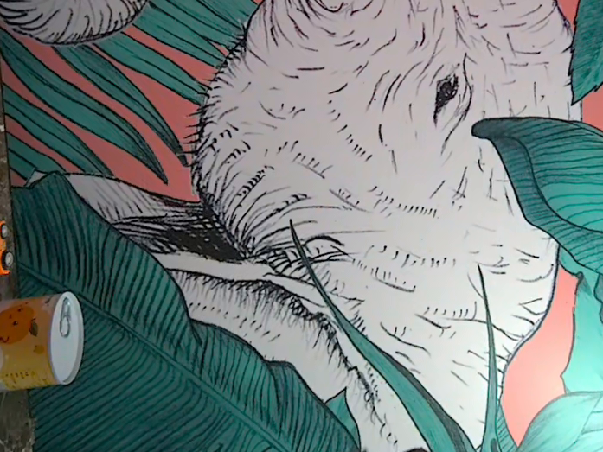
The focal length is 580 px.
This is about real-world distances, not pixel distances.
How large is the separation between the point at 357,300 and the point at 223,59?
12.35 inches

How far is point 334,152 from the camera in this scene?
0.701 meters

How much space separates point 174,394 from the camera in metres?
0.732

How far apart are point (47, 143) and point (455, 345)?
1.730 feet

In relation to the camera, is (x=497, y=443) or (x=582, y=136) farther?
(x=497, y=443)

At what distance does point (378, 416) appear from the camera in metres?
0.735

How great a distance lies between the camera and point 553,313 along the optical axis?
2.351 ft

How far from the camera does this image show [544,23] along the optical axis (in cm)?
68.0

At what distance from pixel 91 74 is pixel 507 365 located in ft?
1.952

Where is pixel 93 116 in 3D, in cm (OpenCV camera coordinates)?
(-23.2, -12.2, 69.7)

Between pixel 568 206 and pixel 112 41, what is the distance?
58.2 cm

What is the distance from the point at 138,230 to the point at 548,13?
55.8cm

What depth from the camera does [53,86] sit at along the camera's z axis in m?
0.693

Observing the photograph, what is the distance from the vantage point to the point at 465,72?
689 millimetres

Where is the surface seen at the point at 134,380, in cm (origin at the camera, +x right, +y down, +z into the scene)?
(-18.4, 16.0, 73.0)

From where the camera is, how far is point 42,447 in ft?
2.418

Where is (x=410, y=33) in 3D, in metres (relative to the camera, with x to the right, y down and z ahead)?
(0.136, -0.224, 0.685)

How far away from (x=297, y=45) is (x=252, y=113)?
9.4 centimetres

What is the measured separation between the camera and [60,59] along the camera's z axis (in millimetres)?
690
